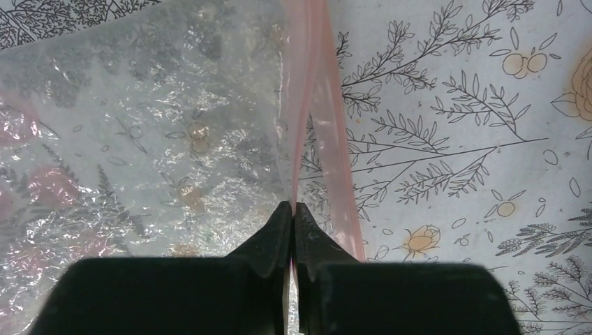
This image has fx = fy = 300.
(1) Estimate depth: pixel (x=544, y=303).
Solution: roughly 0.189 meters
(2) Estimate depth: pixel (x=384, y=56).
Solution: roughly 0.133 meters
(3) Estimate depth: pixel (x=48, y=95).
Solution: roughly 0.144 meters
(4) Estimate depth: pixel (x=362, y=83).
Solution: roughly 0.138 meters
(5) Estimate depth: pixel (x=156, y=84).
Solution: roughly 0.141 meters
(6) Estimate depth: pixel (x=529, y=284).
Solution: roughly 0.183 meters
